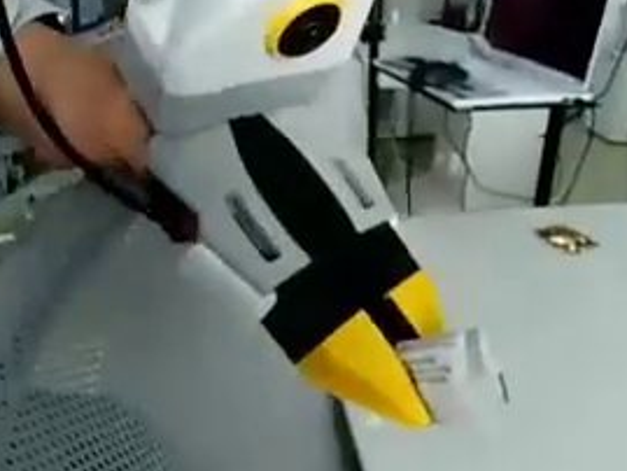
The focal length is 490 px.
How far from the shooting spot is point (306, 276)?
15.5cm

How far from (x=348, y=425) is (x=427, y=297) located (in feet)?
0.674

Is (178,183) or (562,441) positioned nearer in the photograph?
(178,183)

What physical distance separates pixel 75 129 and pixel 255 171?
0.256ft

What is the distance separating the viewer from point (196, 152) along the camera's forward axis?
155 mm

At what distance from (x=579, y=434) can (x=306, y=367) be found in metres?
0.246

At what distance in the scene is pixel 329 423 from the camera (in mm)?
326

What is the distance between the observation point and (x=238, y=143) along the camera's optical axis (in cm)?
16.5

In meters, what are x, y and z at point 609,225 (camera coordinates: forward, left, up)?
(0.558, -0.378, 0.023)

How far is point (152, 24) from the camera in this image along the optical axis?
0.426ft

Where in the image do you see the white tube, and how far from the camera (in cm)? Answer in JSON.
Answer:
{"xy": [455, 369], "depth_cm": 14.1}

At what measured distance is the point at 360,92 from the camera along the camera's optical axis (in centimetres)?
177.3

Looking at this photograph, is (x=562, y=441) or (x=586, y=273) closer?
(x=562, y=441)

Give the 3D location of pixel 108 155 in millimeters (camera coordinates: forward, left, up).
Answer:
(175, 79, 32)

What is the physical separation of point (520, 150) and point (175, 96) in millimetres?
2093

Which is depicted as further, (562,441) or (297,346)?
(562,441)

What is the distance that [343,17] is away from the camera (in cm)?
14.2

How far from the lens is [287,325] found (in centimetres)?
14.9
